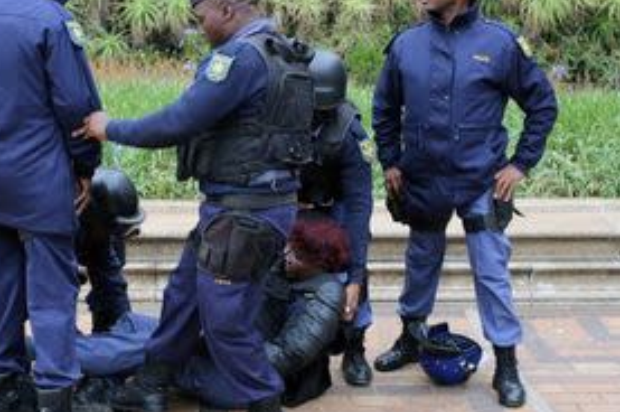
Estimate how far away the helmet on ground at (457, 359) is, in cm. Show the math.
Edges: (420, 356), (482, 356)
Actual span ~ 26.6 cm
Span in the image = 482 - 420 = 62 px
Focal length ~ 1230 px
Depth = focal length * actual span / span in the image = 1230 * 26.6 / 62 = 527.7 cm
